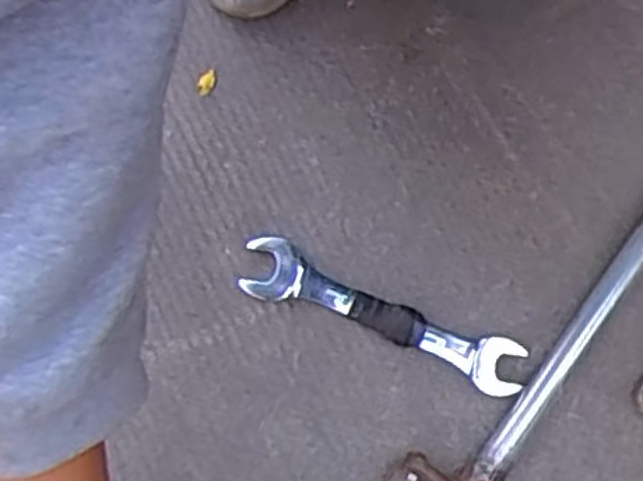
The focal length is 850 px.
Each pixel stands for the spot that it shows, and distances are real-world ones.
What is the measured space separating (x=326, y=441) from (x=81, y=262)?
299 mm

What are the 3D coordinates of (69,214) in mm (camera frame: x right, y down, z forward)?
(-85, -9, 300)

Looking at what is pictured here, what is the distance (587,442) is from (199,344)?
0.872ft

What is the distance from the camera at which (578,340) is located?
1.787ft

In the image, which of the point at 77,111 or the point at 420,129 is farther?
the point at 420,129

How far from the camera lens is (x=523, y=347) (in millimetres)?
560

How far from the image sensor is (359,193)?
60.1cm

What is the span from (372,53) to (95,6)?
36.1 centimetres

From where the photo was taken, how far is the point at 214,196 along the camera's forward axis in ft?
2.010

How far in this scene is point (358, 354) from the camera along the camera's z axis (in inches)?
22.82

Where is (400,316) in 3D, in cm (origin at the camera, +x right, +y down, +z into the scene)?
(5.3, 5.0, 56.5)

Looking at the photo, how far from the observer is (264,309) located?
59.3 cm

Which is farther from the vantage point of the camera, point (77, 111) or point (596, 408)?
point (596, 408)

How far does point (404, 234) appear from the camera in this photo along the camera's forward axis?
0.593 metres

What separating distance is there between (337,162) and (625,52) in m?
0.228

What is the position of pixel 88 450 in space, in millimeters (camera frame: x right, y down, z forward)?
(-97, 88, 382)

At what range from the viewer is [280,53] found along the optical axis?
24.68 inches

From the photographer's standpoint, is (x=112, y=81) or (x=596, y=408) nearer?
(x=112, y=81)

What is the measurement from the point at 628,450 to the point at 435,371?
13.5cm

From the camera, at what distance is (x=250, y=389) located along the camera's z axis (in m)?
0.583

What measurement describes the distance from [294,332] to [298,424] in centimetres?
6.0
